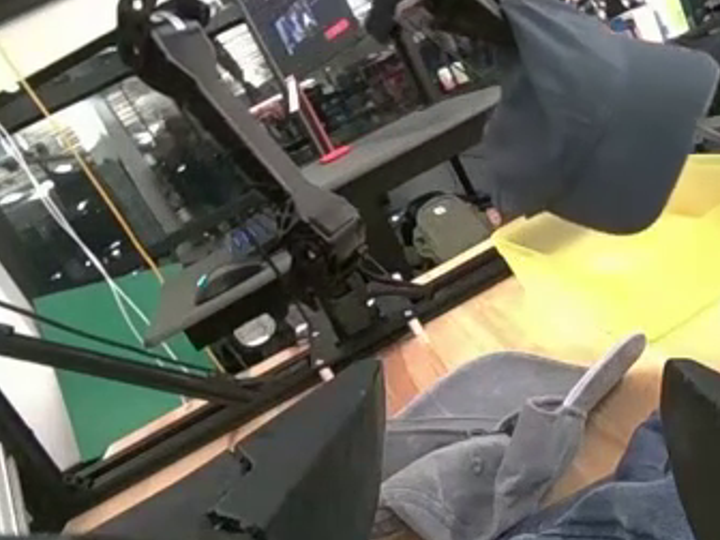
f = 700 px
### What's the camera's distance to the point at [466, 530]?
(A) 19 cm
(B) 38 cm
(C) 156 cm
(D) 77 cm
B

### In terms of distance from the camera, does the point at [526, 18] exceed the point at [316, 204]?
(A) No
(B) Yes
A

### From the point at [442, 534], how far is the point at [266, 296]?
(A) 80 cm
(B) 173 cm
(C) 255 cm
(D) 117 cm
A

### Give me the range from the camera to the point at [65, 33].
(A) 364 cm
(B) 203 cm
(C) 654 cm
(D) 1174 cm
A

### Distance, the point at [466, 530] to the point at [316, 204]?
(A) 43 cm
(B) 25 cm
A

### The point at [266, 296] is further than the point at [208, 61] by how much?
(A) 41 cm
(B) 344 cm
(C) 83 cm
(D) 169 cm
A

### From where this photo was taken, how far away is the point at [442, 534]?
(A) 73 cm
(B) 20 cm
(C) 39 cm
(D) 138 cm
C

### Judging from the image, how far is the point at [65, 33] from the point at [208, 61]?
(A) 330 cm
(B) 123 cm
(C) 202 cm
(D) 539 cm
A

